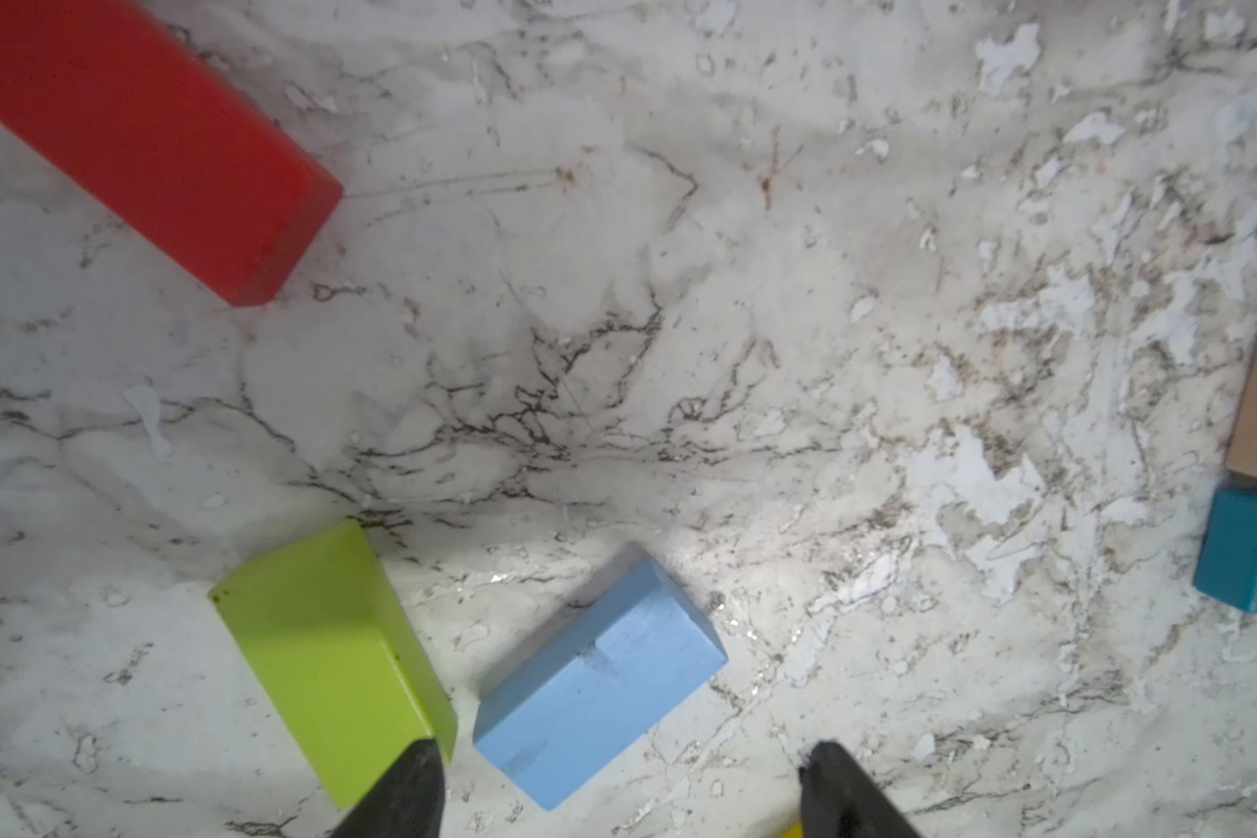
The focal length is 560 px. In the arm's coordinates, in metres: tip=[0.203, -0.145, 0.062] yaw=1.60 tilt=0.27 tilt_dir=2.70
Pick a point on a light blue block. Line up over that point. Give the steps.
Light blue block: pixel (636, 653)
Going straight down, the gripper lands at: (598, 629)
Offset right in the picture ≈ 0.009 m
Offset up in the picture ≈ -0.005 m
Picture right, in the arm's axes = (cos(yaw), sin(yaw)) = (cos(1.60), sin(1.60)) = (-0.029, 1.000)
Picture up, in the arm's axes = (-sin(yaw), cos(yaw)) = (-1.000, -0.029)
Move = offset right * picture right + offset up * picture up = 0.009 * (-0.029, 1.000) + (-0.005) * (-1.000, -0.029) = (0.005, 0.009) m
Target = tip + move = (0.203, -0.145) + (0.005, 0.009) = (0.208, -0.136) m
Distance to move = sqrt(0.005^2 + 0.009^2) = 0.010 m
Lined up to begin with (within 0.02 m)? 0.010 < 0.02, so yes
